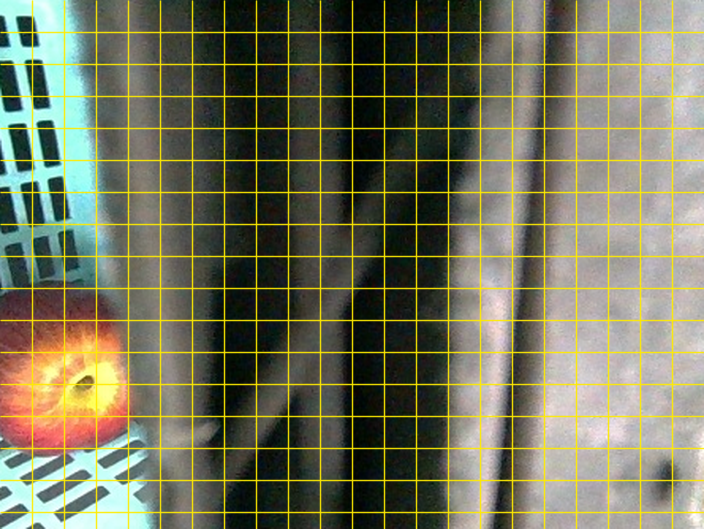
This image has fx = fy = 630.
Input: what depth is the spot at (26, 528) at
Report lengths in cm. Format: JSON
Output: {"answer_cm": 24.5}
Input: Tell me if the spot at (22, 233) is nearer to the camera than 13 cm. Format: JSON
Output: {"answer": false}
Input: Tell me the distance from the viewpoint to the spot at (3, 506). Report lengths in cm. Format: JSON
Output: {"answer_cm": 25.4}
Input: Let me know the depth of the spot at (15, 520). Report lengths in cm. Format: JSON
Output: {"answer_cm": 24.8}
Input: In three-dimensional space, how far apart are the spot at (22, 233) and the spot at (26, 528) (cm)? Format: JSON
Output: {"answer_cm": 12.9}
